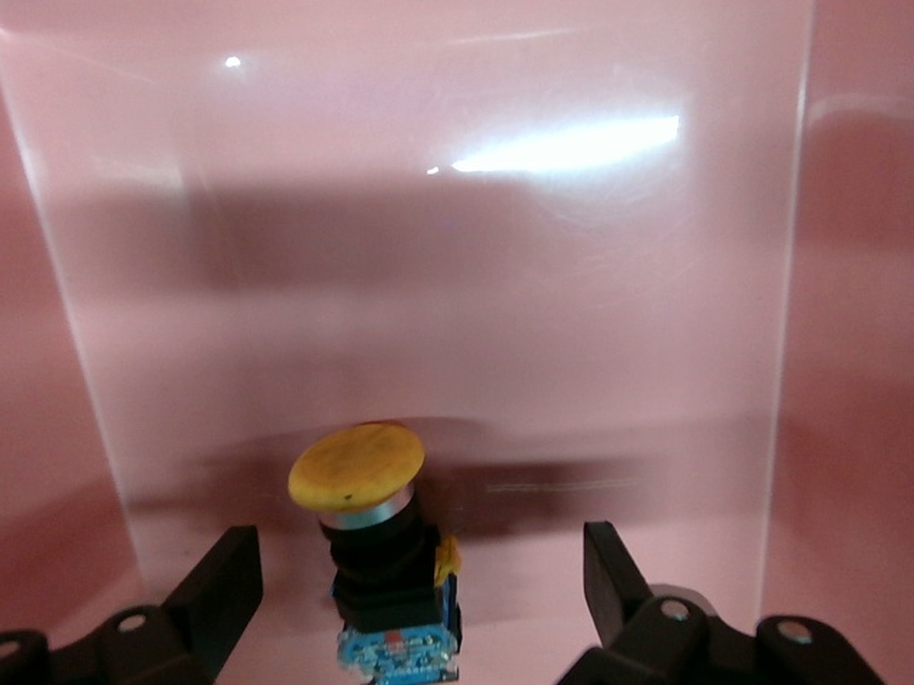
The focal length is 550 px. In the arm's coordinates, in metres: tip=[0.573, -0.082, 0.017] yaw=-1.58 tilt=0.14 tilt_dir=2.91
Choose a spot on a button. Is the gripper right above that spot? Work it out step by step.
Button: pixel (380, 557)
Spot straight below the gripper: (425, 537)
Gap right in the picture: about -0.012 m
Gap up in the picture: about 0.001 m
Picture right, in the arm's axes = (cos(yaw), sin(yaw)) = (cos(-1.58), sin(-1.58)) = (-0.009, -1.000)
Picture up, in the arm's axes = (-sin(yaw), cos(yaw)) = (1.000, -0.009)
Move = gap right * picture right + gap up * picture up = -0.012 * (-0.009, -1.000) + 0.001 * (1.000, -0.009) = (0.001, 0.012) m
Target = tip + move = (0.573, -0.082) + (0.001, 0.012) = (0.574, -0.070) m
Distance to move = sqrt(0.001^2 + 0.012^2) = 0.012 m
Lined up (within 0.02 m)? 0.012 < 0.02, so yes
